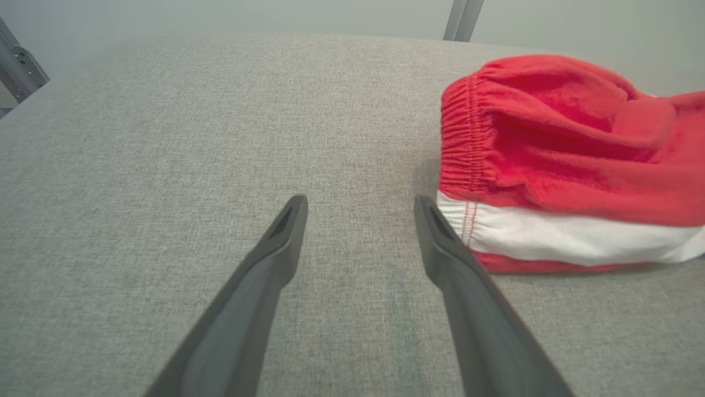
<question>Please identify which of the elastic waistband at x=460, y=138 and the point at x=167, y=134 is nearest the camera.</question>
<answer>The elastic waistband at x=460, y=138.</answer>
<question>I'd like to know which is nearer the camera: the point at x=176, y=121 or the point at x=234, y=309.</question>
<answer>The point at x=234, y=309.</answer>
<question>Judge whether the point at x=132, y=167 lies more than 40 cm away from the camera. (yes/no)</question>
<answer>No.</answer>
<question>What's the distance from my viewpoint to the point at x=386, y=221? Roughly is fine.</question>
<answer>15 cm.</answer>
